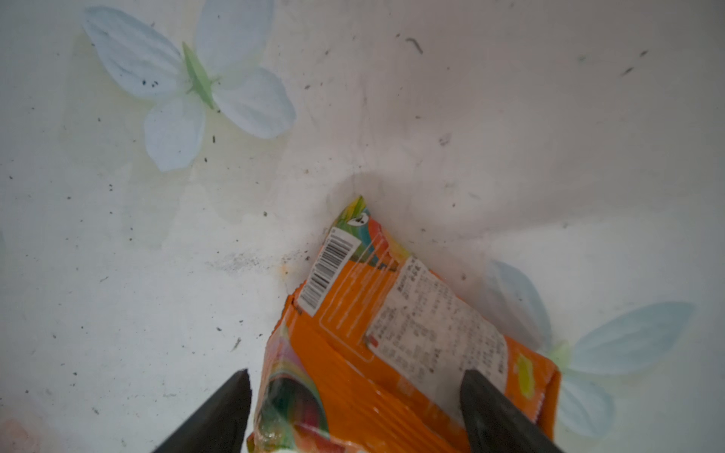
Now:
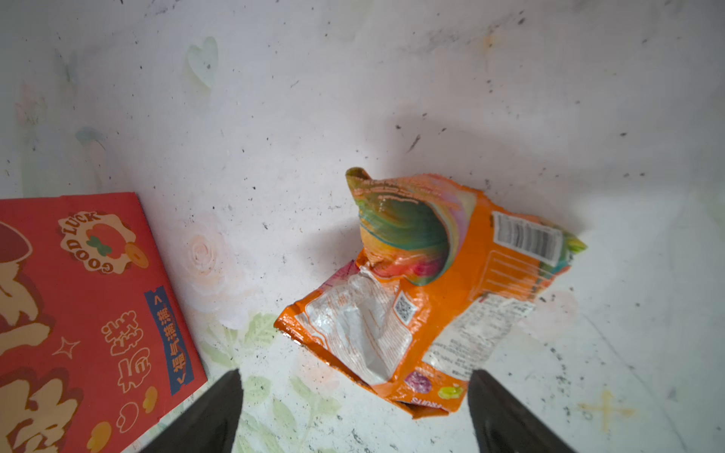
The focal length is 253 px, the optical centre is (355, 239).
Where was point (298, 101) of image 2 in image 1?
[111, 295]
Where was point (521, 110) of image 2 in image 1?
hidden
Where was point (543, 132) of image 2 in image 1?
hidden
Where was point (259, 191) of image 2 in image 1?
[82, 377]
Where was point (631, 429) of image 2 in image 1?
out of view
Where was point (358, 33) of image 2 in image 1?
[165, 243]
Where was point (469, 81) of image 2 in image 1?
[275, 298]
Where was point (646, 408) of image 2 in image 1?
out of view
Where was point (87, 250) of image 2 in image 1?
out of view
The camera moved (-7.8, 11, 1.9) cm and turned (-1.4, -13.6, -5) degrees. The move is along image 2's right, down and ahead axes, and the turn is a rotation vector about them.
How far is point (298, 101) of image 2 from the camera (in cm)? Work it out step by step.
Match in image 1: (111, 295)
Lens distortion: small, but non-square pixels can throw off triangulation
Estimated depth ≈ 18.1 cm
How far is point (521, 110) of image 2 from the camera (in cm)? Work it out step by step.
Match in image 1: hidden, so can't triangulate
Estimated depth ≈ 13.6 cm
